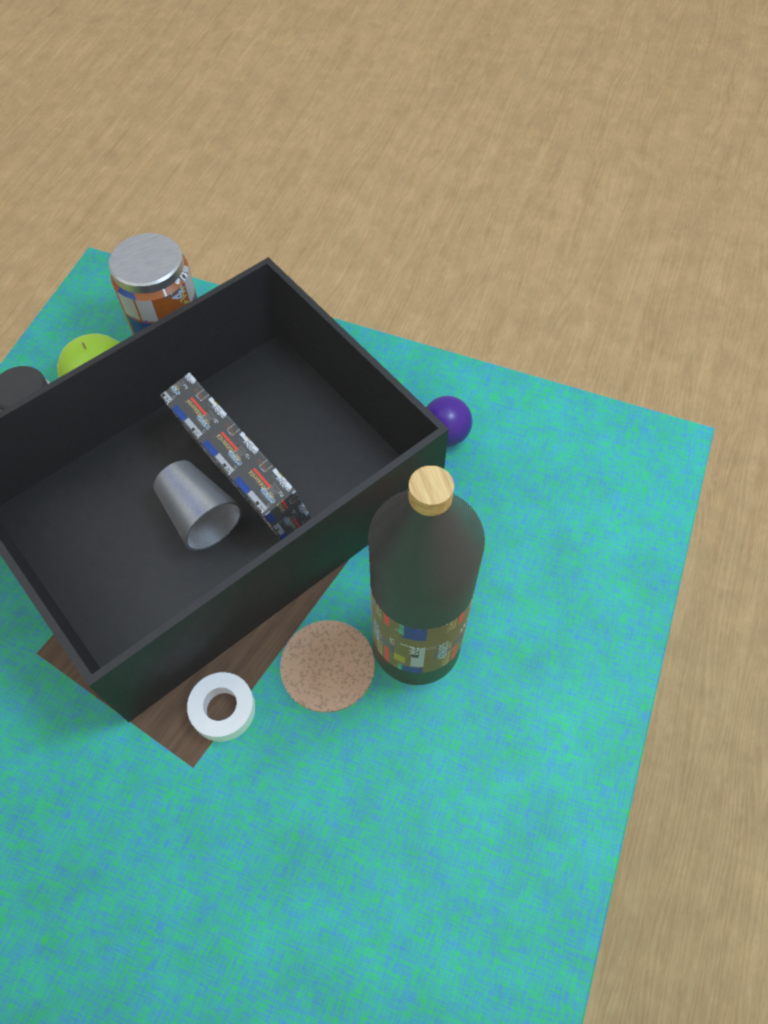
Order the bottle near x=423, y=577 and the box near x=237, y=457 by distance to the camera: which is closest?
Out of the bottle near x=423, y=577 and the box near x=237, y=457, closest to the camera is the bottle.

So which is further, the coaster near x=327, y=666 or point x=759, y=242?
Of the coaster near x=327, y=666 and point x=759, y=242, the one sitting further away is point x=759, y=242.

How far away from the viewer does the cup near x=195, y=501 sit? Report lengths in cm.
The z-distance from the camera to the cup near x=195, y=501 is 81.9 centimeters.

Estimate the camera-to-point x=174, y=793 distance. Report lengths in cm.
In camera coordinates, point x=174, y=793 has a depth of 75.1 centimeters.

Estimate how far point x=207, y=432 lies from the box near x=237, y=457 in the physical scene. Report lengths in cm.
The actual distance between the box near x=237, y=457 and point x=207, y=432 is close to 4.5 centimeters.

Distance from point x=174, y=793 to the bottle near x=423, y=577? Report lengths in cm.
From the bottle near x=423, y=577 to point x=174, y=793 it is 34.7 centimeters.

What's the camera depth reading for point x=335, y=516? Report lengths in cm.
Point x=335, y=516 appears at a camera distance of 76.5 centimeters.

